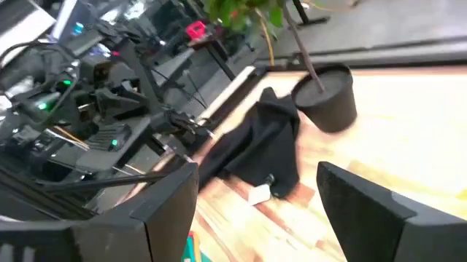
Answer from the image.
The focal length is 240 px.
[request] If the gripper moved sideways into the stem at (x=305, y=54), which side of the gripper, right or left, would trail behind the contact, as the camera sees it?
[reply] left
[request] Which way, left or right, should you tell someone standing in front of the camera and facing it to turn so the stem at (x=305, y=54) is straight ahead?
[reply] left
